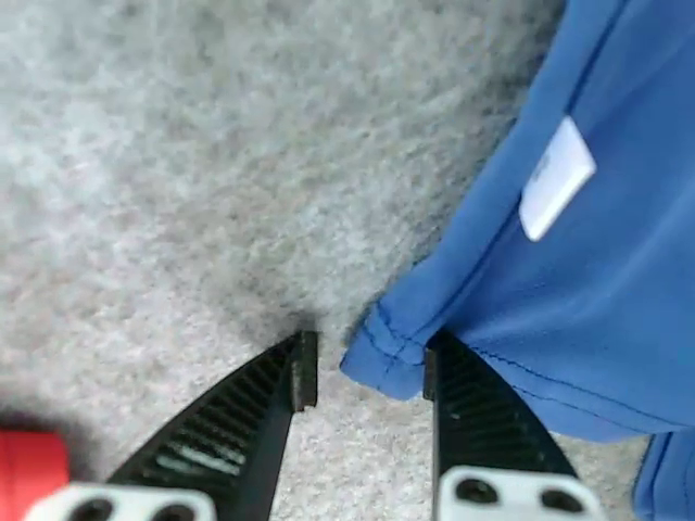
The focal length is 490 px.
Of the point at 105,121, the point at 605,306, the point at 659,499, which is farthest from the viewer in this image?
the point at 659,499

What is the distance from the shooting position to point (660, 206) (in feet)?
0.374

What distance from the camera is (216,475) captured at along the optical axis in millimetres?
82

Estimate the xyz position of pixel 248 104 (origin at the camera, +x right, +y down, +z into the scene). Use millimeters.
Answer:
(-18, -29, 92)

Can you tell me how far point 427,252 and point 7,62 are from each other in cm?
8.9

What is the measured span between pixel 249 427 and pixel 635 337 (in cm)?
11.0

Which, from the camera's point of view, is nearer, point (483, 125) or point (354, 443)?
point (483, 125)

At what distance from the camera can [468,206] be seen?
0.110 metres

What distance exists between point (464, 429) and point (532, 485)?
17 millimetres

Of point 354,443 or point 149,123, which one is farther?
point 354,443

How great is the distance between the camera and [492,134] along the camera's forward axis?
0.104 metres

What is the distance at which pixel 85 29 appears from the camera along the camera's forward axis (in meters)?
0.081

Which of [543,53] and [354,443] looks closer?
[543,53]

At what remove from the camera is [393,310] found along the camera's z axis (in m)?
0.120

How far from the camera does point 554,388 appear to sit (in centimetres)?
14.3

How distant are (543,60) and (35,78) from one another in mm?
93

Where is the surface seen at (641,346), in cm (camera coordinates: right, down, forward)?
(8.4, 2.4, 14.1)

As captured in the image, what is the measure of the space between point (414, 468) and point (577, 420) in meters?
0.054

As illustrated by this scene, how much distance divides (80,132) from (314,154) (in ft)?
0.140

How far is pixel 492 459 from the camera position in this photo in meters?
0.084

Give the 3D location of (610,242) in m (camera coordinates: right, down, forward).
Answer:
(0.064, -0.005, 0.119)

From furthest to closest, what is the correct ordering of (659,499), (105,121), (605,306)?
1. (659,499)
2. (605,306)
3. (105,121)

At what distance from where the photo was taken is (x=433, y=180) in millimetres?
107
